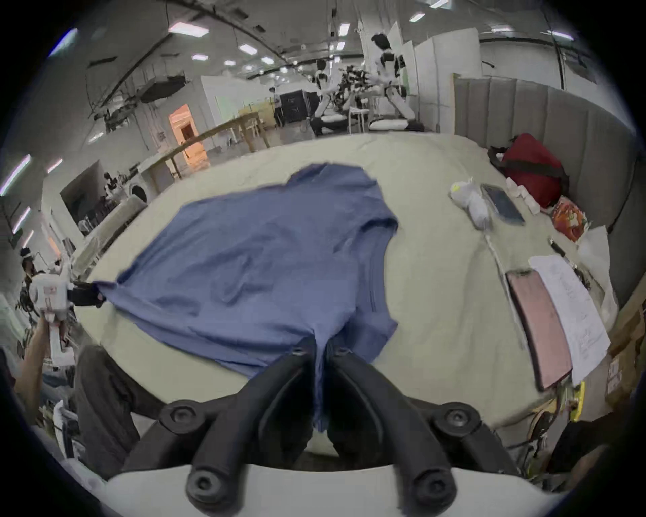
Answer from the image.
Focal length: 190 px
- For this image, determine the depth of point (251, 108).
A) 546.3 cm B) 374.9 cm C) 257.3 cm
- A) 546.3 cm
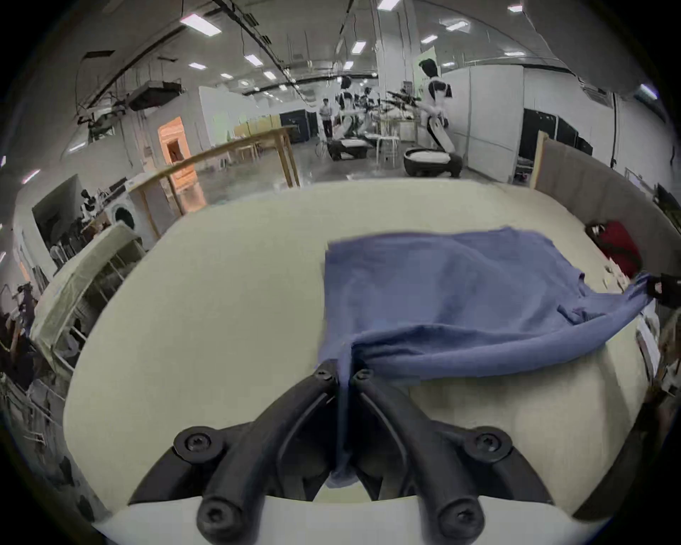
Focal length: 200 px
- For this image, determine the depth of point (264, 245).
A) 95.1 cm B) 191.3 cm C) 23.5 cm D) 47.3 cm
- D) 47.3 cm
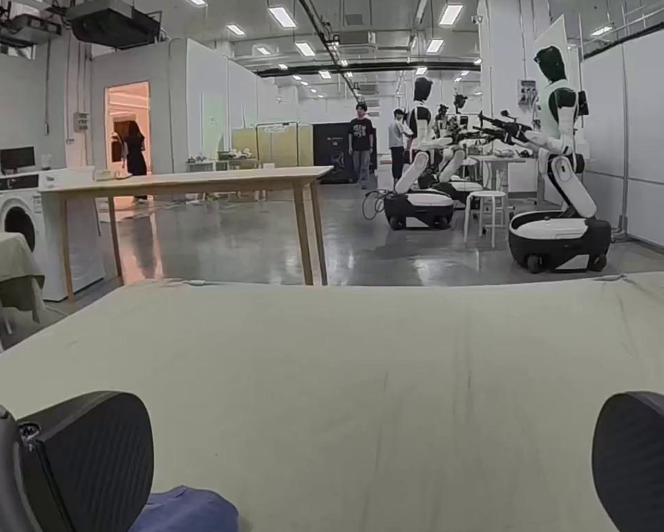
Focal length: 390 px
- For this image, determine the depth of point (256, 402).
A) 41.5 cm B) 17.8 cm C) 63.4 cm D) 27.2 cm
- C) 63.4 cm
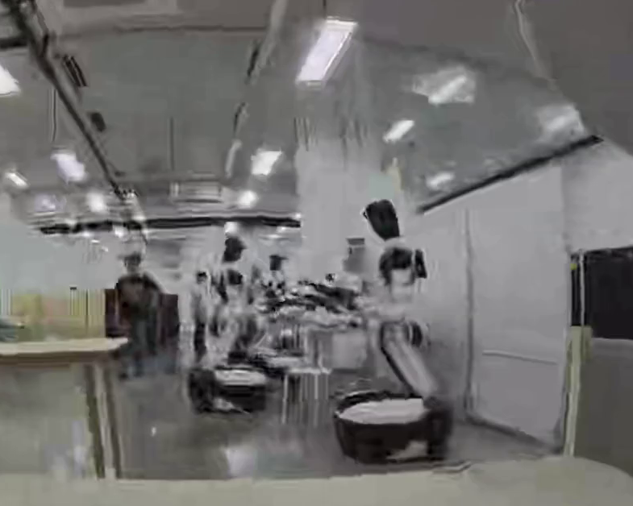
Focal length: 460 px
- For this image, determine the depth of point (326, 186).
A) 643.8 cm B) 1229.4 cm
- A) 643.8 cm
